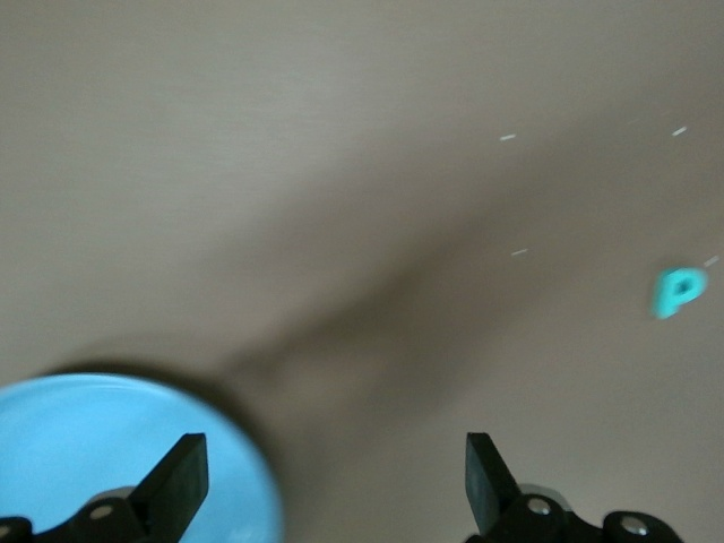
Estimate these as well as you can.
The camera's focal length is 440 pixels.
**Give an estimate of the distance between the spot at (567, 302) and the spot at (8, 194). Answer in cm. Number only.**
32.8

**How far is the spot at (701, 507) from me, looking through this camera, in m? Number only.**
0.332

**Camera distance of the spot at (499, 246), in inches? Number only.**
10.5

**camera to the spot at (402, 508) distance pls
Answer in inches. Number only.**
11.9

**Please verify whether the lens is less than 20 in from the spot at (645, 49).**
Yes

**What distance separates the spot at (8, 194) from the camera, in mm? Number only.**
230

